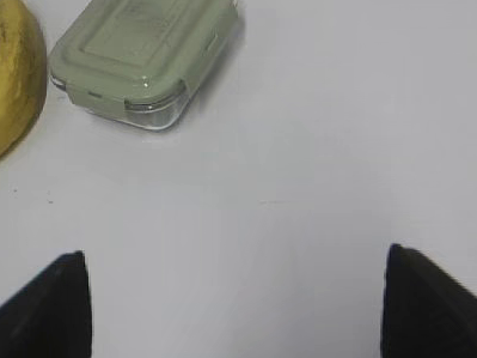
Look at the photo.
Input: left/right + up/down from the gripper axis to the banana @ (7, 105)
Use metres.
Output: left by 0.156, down by 0.060
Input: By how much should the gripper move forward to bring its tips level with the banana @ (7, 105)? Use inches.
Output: 12.0
